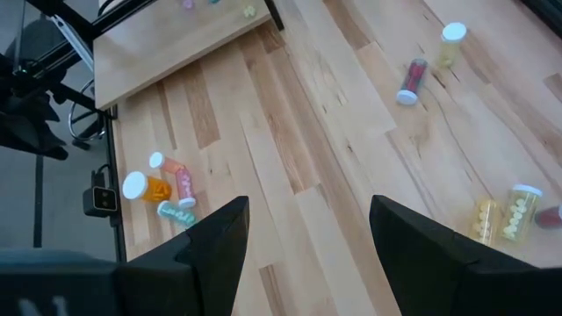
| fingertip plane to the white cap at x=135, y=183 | 0.31m |
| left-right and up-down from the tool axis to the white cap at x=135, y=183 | Left: 0.24m / down: 0.14m |
